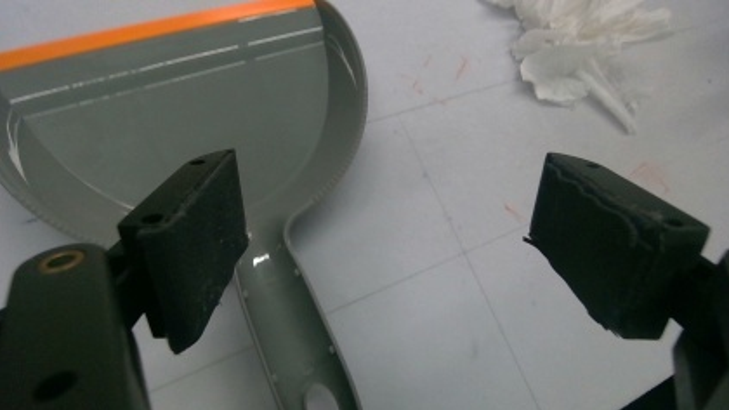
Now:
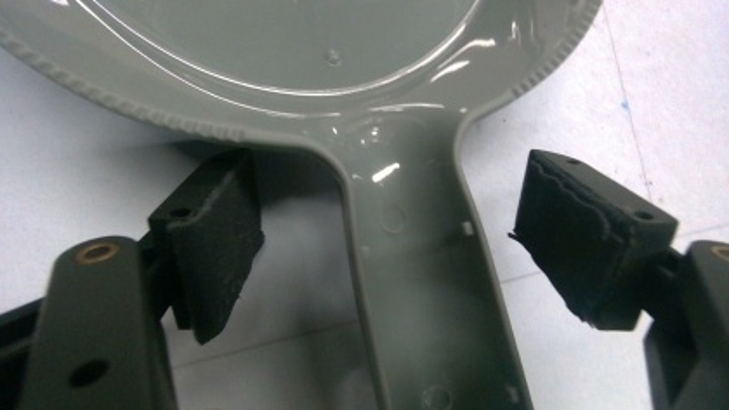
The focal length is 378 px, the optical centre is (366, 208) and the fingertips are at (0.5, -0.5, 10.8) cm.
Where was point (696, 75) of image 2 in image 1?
[469, 146]
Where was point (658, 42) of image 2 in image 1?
[441, 133]
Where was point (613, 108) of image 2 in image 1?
[418, 179]
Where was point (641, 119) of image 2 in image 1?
[437, 181]
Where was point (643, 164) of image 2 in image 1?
[443, 208]
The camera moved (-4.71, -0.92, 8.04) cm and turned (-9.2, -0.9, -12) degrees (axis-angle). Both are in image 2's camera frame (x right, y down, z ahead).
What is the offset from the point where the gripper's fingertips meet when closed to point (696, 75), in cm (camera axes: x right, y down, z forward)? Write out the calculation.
In image 1: (469, 146)
Lens distortion: small
With the camera's turn undone = (469, 146) rotated by (9.2, 0.9, 12) degrees = (497, 106)
Parallax in x = 497 - 696 = -199 px
Pixels from centre = 497 - 366 = 131 px
Depth = (focal length * move right - pixels from centre * move ahead) / parallax = (378 * (-4.71) - 131 * 8.04) / (-199) = (-1780.38 - 1053.24) / (-199) = -2833.62 / (-199) = 14.2 cm
Right of the camera = (x - centre x) * depth / focal length = (696 - 366) * 14.2 / 378 = 12.4 cm
Down from the camera = (y - centre y) * depth / focal length = (75 - 208) * 14.2 / 378 = -5.0 cm
Offset = (right, down, depth) - fingertips = (12.4, -5.0, 14.2) - (0.5, -0.5, 10.8) = (11.9, -4.5, 3.4) cm
Between the fingers? no
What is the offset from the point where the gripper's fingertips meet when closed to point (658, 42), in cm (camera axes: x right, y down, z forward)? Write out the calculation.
In image 1: (441, 133)
Lens distortion: small
With the camera's turn undone = (441, 133) rotated by (9.2, 0.9, 12) degrees = (472, 86)
Parallax in x = 472 - 658 = -186 px
Pixels from centre = 472 - 366 = 106 px
Depth = (focal length * move right - pixels from centre * move ahead) / parallax = (378 * (-4.71) - 106 * 8.04) / (-186) = (-1780.38 - 852.24) / (-186) = -2632.62 / (-186) = 14.2 cm
Right of the camera: about 11.1 cm
Down from the camera: about -6.3 cm
Offset = (right, down, depth) - fingertips = (11.1, -6.3, 14.2) - (0.5, -0.5, 10.8) = (10.6, -5.8, 3.4) cm
Between the fingers? no
